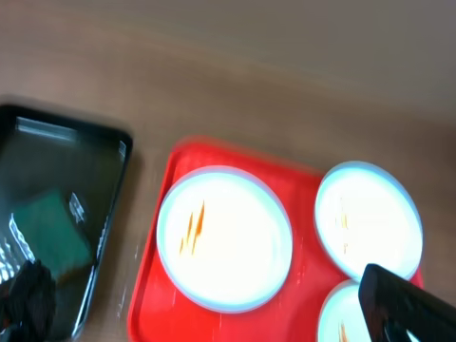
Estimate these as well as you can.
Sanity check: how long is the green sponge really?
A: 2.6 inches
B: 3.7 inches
B
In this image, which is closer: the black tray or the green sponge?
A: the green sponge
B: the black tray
A
